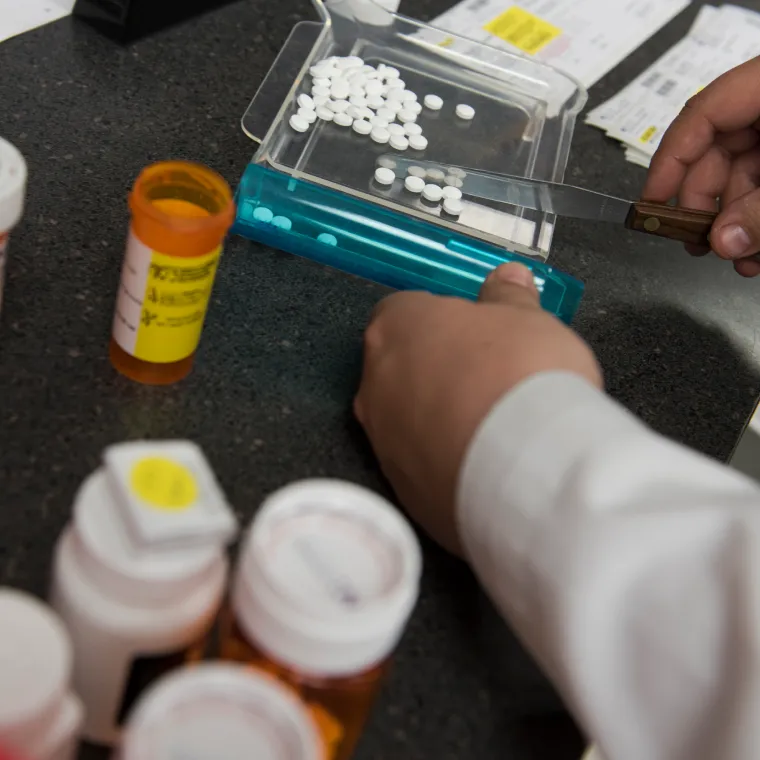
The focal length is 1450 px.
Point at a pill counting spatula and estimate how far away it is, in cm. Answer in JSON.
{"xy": [580, 202], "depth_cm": 62.3}
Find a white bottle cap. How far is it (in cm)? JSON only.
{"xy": [326, 578], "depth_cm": 38.1}
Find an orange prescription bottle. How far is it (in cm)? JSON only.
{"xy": [168, 269], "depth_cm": 45.9}
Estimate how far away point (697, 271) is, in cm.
67.5
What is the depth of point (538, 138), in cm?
68.4
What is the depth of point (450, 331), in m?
0.480
